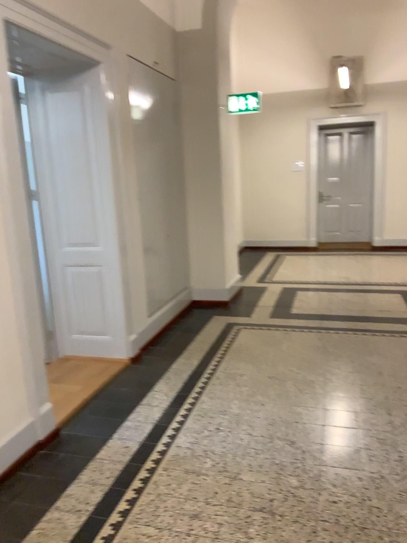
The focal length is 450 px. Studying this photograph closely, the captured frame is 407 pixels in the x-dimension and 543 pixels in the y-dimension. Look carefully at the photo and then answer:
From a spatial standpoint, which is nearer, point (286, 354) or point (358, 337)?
point (286, 354)

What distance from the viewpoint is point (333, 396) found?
9.98 feet

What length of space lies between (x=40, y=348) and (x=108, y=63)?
83.6 inches

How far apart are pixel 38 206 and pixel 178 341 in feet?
5.58

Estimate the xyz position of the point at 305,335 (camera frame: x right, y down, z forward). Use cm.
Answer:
(93, 60, 420)

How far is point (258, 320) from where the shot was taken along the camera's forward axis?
4.65 m

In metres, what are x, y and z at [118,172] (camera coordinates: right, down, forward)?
(-0.67, -0.77, 3.57)

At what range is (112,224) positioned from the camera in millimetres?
3568

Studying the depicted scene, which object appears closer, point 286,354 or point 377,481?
point 377,481

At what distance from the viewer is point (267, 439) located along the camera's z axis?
102 inches

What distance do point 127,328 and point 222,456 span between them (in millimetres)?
1573

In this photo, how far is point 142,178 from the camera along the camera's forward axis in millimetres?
4098

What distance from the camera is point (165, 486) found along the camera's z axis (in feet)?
7.33

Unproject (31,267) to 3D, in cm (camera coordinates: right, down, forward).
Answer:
(-99, -2, 260)

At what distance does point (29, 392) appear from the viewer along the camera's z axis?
8.48ft

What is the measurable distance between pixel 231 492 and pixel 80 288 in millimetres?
2170

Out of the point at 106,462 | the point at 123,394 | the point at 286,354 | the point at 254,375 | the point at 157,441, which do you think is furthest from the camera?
the point at 286,354

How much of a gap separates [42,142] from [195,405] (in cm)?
232

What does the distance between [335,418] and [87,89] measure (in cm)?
286

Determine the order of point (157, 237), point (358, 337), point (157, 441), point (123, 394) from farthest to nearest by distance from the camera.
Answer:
point (157, 237)
point (358, 337)
point (123, 394)
point (157, 441)

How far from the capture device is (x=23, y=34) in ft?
8.41

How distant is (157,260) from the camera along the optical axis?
4.50m

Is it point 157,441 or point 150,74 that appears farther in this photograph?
point 150,74
